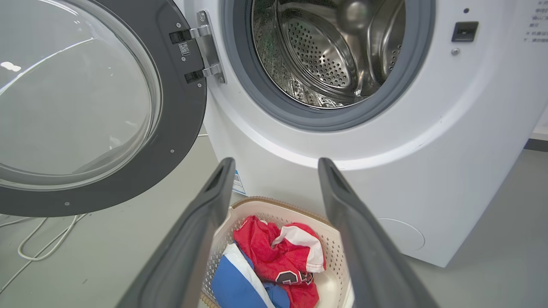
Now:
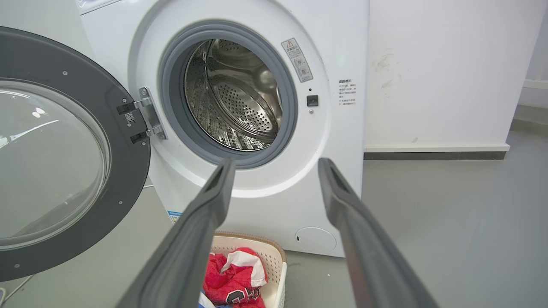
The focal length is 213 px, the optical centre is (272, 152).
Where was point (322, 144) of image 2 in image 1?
[458, 109]
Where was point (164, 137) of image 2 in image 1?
[223, 81]
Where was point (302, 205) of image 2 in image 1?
[390, 191]
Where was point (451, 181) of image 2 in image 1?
out of view
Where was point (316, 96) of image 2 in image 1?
[474, 24]
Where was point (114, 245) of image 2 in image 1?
[169, 189]
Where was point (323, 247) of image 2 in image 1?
[402, 245]
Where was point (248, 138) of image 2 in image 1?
[317, 95]
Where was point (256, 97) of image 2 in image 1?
[336, 41]
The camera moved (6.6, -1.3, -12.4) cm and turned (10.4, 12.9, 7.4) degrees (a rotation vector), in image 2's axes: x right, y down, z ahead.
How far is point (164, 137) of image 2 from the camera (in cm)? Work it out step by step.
Match in image 1: (223, 81)
Lens distortion: small
Corrected for the turn = (223, 81) rotated by (-10.4, -12.9, -7.4) degrees = (165, 128)
Disparity in y = 128 - 137 = -9 px, too small to triangulate
Estimated depth ≈ 58.4 cm
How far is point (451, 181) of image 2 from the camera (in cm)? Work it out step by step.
Match in image 1: out of view, so can't triangulate
Estimated depth ≈ 85.3 cm
